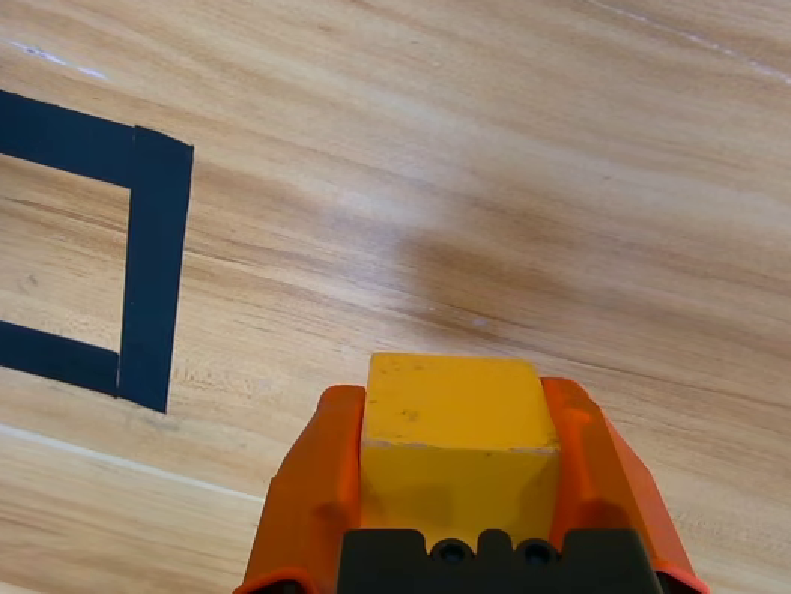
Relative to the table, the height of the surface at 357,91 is 0 mm.
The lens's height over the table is 192 mm.
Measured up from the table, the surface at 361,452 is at 93 mm.
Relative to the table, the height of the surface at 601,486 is 103 mm.
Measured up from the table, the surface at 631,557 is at 128 mm.
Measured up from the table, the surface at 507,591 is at 136 mm.
